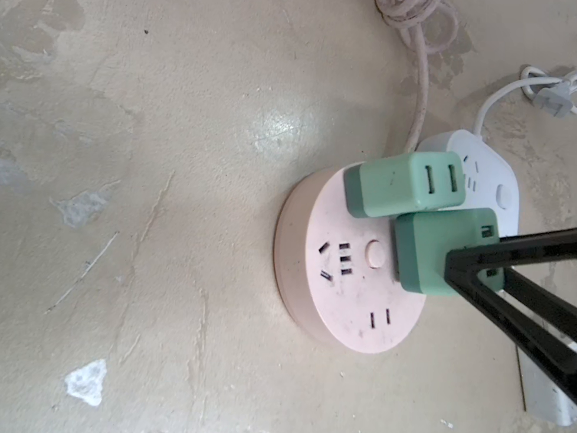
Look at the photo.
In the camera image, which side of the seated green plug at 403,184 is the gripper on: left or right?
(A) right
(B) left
(B)
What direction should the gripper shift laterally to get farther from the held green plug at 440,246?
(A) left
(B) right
(A)
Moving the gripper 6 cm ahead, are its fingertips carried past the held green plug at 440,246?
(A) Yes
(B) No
(B)
